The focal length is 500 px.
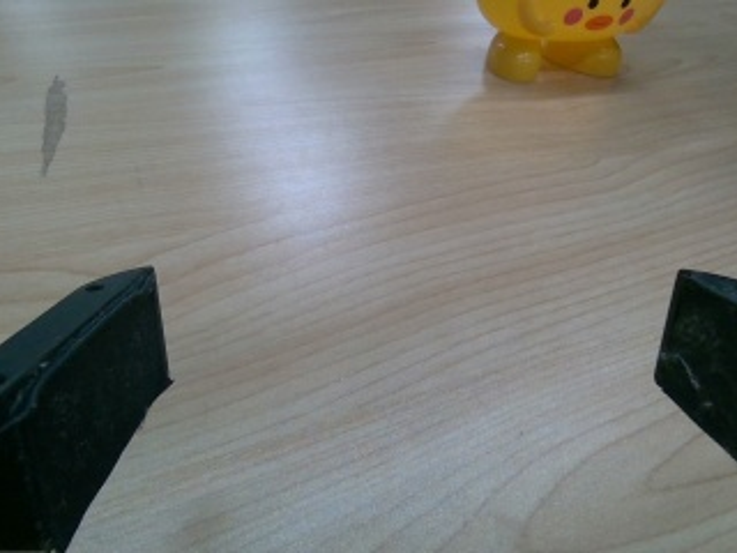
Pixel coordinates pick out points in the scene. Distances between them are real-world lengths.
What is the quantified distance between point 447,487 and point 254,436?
5.0 centimetres

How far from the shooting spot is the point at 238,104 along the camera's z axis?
254 mm

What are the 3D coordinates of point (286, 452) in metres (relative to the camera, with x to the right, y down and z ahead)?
(-0.021, 0.045, 0.126)

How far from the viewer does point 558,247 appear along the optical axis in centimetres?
19.2

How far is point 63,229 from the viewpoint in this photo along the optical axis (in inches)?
6.97

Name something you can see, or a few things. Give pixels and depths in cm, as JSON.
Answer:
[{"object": "yellow bowl", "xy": [567, 35], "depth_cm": 28.5}]

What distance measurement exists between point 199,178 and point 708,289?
182mm

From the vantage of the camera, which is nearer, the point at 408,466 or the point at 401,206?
the point at 408,466

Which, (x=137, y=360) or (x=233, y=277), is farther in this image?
(x=233, y=277)

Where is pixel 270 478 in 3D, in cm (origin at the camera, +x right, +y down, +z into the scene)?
(-2.4, 4.9, 12.0)

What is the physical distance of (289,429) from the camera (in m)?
0.130

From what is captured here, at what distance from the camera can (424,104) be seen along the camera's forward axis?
270 mm

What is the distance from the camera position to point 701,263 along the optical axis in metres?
0.192

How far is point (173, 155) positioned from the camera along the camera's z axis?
0.709 ft

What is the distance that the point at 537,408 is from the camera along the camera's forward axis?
141 millimetres

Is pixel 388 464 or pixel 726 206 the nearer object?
pixel 388 464

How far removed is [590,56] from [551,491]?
0.277 m

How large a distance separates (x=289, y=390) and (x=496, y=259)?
0.300 ft
